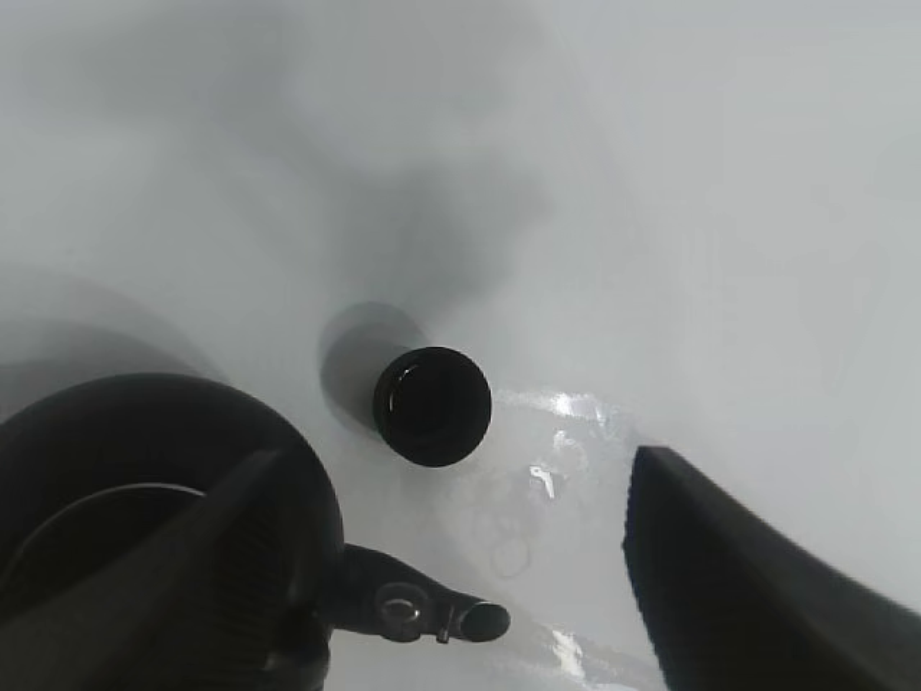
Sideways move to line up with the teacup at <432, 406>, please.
left 0.3 inches
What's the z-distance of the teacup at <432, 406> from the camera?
12.0 inches
